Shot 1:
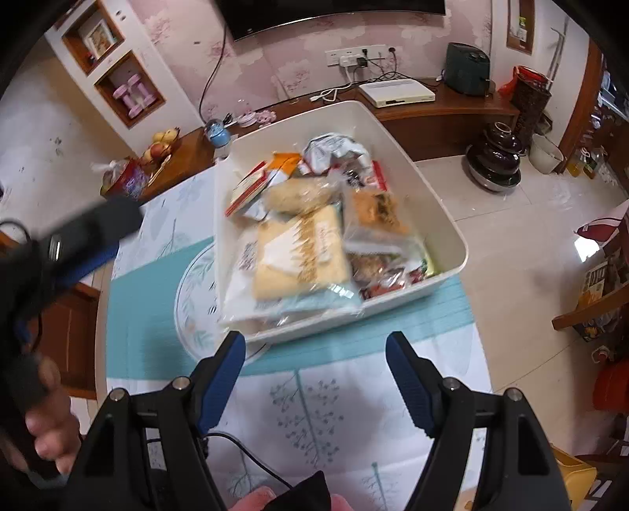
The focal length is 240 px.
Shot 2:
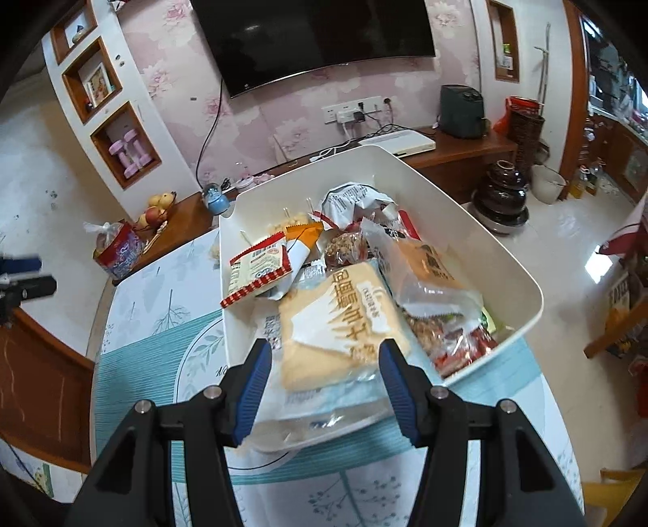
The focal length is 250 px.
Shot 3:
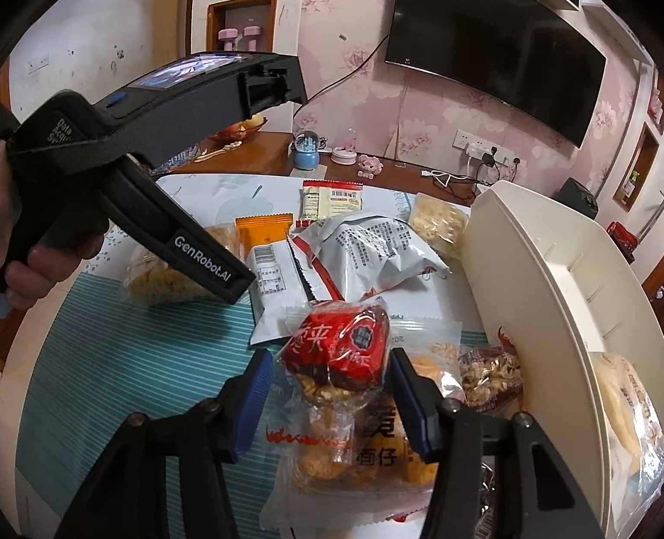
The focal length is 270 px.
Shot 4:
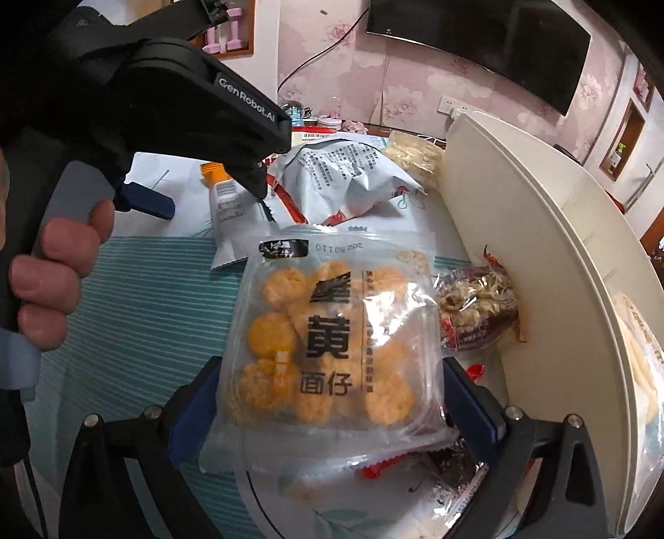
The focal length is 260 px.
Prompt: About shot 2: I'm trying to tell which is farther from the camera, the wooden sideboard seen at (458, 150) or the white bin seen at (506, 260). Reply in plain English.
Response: That's the wooden sideboard.

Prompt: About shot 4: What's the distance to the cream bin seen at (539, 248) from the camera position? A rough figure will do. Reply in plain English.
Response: Its depth is about 9 cm.

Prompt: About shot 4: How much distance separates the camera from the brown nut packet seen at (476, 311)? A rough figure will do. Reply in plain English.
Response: Close to 12 cm.

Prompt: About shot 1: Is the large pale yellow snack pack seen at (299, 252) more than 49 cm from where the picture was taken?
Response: Nope.

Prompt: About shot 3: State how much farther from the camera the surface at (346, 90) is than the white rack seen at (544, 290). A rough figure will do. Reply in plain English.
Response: 81 cm behind.

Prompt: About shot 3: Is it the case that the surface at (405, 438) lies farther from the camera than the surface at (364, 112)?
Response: Nope.

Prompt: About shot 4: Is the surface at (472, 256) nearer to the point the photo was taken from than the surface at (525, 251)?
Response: Nope.

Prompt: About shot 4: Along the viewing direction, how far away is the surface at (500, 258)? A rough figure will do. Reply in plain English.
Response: The depth is 13 cm.

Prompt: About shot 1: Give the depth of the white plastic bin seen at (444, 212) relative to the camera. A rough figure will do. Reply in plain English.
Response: The depth is 20 cm.

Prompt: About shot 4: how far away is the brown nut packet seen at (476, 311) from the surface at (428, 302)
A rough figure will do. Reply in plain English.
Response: Straight line: 3 cm.

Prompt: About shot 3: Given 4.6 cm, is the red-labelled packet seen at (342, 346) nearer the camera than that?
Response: Nope.

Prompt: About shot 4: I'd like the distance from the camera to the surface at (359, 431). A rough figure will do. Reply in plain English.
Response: The depth is 9 cm.

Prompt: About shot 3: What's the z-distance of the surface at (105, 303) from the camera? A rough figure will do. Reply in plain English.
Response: About 18 cm from the camera.

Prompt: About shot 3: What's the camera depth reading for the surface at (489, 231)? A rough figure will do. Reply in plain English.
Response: Approximately 19 cm.

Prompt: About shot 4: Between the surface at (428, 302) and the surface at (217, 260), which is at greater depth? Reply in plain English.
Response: The surface at (217, 260) is farther.

